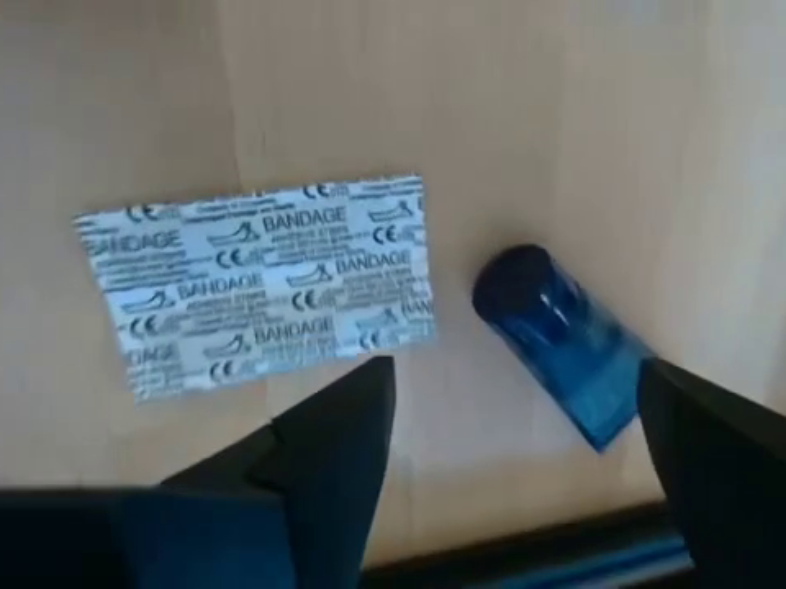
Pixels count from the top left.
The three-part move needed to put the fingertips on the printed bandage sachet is 7.2 centimeters to the left, 0.4 centimeters up and 5.1 centimeters forward.
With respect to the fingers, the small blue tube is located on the right.
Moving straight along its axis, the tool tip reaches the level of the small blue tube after 6.2 centimeters.
